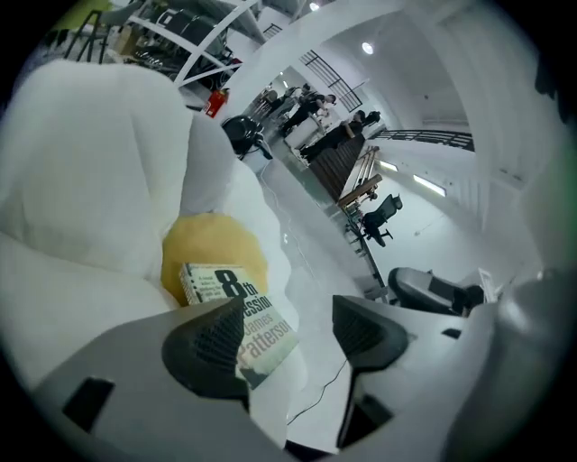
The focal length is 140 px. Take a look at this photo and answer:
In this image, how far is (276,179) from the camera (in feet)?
4.735

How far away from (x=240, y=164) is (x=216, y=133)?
19.5 centimetres

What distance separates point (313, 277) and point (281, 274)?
28.01 inches

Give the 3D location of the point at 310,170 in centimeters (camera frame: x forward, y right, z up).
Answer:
(302.0, 52.7, 140.2)

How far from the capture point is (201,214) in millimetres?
435

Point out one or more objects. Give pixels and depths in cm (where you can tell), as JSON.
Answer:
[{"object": "book", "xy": [262, 330]}, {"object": "cushion", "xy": [212, 253], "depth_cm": 39.8}]

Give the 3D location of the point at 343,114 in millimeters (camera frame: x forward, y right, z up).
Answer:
(5155, 2713, 5675)

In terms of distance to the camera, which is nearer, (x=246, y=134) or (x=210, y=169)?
(x=210, y=169)

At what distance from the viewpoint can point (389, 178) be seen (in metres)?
4.294

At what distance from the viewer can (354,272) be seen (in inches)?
79.82

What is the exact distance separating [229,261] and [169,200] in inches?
10.17

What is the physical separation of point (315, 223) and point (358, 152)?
16.127 ft

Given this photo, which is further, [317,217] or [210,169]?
[317,217]

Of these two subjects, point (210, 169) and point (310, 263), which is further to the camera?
point (310, 263)

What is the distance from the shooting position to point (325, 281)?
54.02 inches

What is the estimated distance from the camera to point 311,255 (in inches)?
56.41

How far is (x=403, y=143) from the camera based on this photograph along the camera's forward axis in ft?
10.183

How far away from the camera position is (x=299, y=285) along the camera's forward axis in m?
1.052
